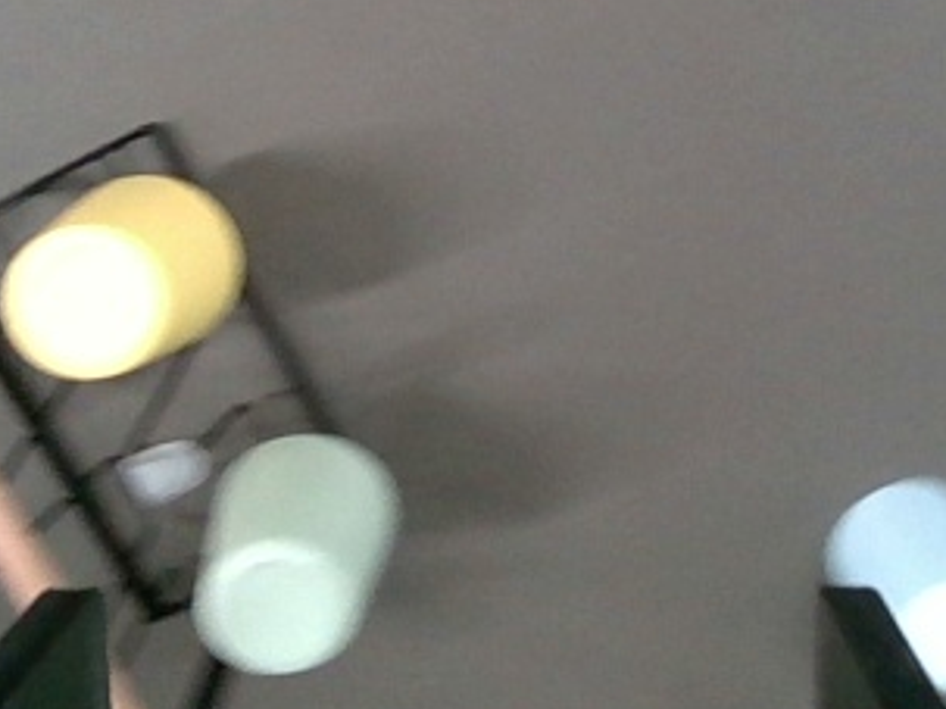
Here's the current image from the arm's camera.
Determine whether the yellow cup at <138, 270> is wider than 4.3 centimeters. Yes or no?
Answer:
yes
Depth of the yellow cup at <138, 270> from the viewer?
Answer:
About 437 millimeters from the camera.
